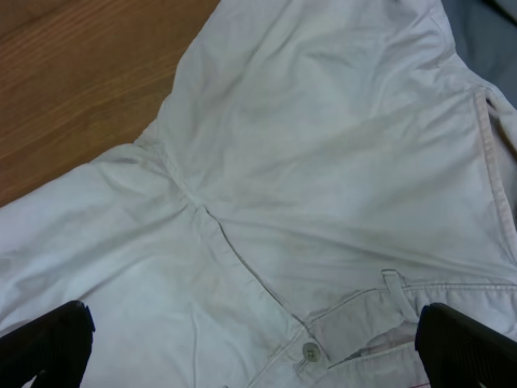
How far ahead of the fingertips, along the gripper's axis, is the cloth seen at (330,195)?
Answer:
236 mm.
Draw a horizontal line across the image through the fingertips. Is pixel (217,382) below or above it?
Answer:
Below.
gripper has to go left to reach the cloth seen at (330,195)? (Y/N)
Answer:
N.
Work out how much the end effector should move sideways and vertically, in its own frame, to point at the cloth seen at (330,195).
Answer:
72 mm to the right, 72 mm down.
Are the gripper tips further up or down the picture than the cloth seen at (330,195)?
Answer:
Down.
